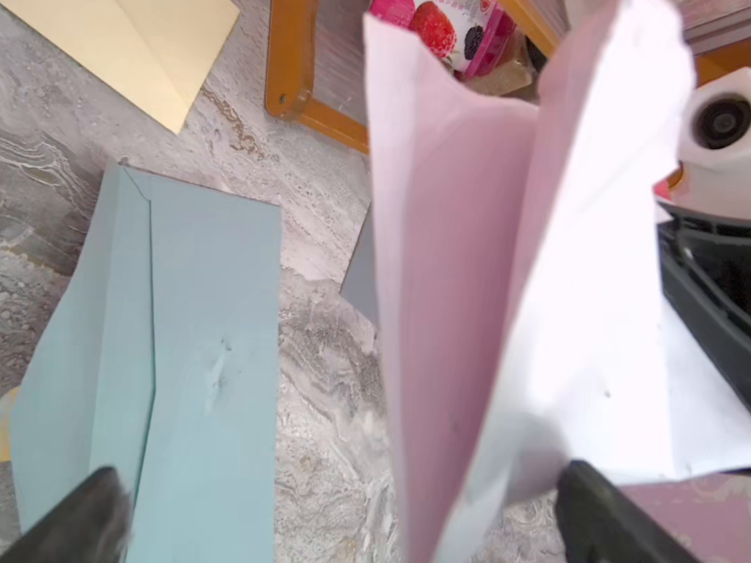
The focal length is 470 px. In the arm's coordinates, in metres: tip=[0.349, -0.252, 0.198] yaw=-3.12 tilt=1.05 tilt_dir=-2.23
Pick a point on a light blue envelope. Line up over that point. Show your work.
Light blue envelope: pixel (153, 374)
Where the gripper would land: (344, 485)
Gap right in the picture ≈ 0.046 m (measured parallel to the ground, though from here the point appears left of the landing spot)
Gap up in the picture ≈ 0.015 m
Picture right, in the arm's axes = (cos(yaw), sin(yaw)) = (cos(-3.12), sin(-3.12)) = (-1.000, -0.022)
Picture up, in the arm's axes = (-sin(yaw), cos(yaw)) = (0.022, -1.000)
Move = gap right × picture right + gap up × picture up = 0.046 × (-1.000, -0.022) + 0.015 × (0.022, -1.000) = (-0.046, -0.016) m
New position = tip + move = (0.349, -0.252) + (-0.046, -0.016) = (0.303, -0.268) m
Distance to move = √((-0.046)² + (-0.016)²) = 0.049 m
Lined up to begin with (within 0.02 m)? 0.049 ≥ 0.02, so no
